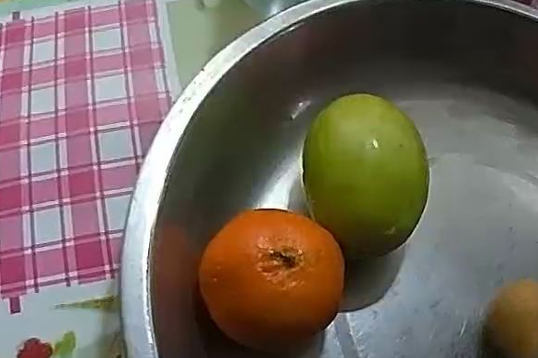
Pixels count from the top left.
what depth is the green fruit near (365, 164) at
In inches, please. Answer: I'd estimate 6.2in.
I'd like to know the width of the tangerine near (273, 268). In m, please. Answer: Just about 0.038m.
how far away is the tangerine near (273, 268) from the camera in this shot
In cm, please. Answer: It's about 14.3cm away.
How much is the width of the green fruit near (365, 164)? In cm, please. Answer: 3.7cm or so.
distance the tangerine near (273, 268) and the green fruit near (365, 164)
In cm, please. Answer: ~4.1cm
